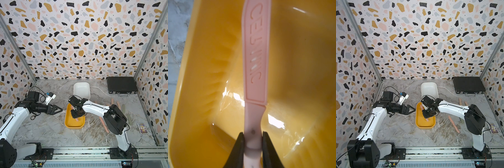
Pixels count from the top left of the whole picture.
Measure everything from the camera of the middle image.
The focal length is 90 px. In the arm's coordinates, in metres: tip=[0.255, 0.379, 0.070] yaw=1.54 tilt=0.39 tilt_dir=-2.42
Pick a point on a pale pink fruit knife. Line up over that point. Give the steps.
Pale pink fruit knife: at (255, 58)
Where the gripper would land: (254, 137)
Offset right in the image ≈ 0.005 m
Offset up in the image ≈ 0.072 m
Image right, in the arm's axes = (cos(yaw), sin(yaw)) = (cos(1.54), sin(1.54)) = (0.031, 1.000)
Image up, in the arm's axes = (-sin(yaw), cos(yaw)) = (-1.000, 0.031)
Move = offset right × image right + offset up × image up = 0.005 × (0.031, 1.000) + 0.072 × (-1.000, 0.031) = (-0.072, 0.007) m
Goal = tip + move = (0.255, 0.379) + (-0.072, 0.007) = (0.183, 0.386) m
Length of the move = √((-0.072)² + 0.007²) = 0.072 m
Lined up already (within 0.02 m)? 0.072 ≥ 0.02, so no
